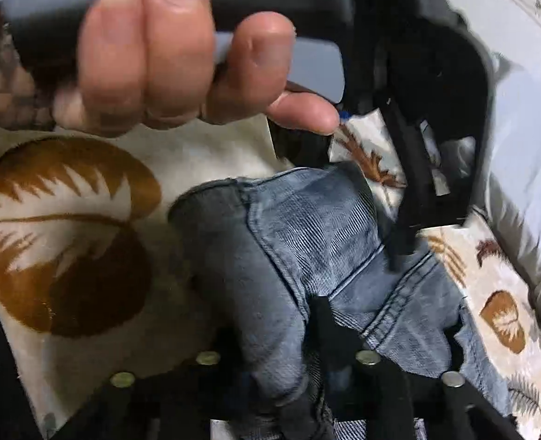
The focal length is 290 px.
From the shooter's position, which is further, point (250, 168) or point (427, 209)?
point (250, 168)

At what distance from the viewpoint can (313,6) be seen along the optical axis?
2.71 inches

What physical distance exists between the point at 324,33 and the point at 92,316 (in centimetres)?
13.8

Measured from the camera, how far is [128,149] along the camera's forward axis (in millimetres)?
150

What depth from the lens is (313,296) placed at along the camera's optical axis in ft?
0.371

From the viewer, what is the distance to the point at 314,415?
0.084 m

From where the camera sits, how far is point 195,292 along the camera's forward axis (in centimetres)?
12.6

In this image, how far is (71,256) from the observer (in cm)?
10.6

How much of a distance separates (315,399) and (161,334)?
0.068 metres

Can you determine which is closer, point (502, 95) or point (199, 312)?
point (199, 312)

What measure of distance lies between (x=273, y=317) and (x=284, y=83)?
0.076m

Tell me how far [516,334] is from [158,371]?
450 millimetres

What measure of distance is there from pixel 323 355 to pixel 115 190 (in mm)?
125

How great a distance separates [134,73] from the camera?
0.196ft

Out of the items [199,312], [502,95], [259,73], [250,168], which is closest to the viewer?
[259,73]

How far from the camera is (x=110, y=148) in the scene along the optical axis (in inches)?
5.70

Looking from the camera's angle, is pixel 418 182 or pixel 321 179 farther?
pixel 321 179

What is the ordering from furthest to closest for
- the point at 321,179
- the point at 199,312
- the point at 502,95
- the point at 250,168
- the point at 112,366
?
the point at 502,95
the point at 250,168
the point at 321,179
the point at 199,312
the point at 112,366

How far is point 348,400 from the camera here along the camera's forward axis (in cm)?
6.7

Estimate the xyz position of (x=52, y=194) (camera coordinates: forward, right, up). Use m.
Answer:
(0.113, -0.111, 0.014)

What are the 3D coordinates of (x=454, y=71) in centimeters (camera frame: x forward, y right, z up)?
(6.2, 5.3, 4.4)

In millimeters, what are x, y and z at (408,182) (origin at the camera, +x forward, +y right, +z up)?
(103, 55, 15)

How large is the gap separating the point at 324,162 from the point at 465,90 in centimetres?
10.0
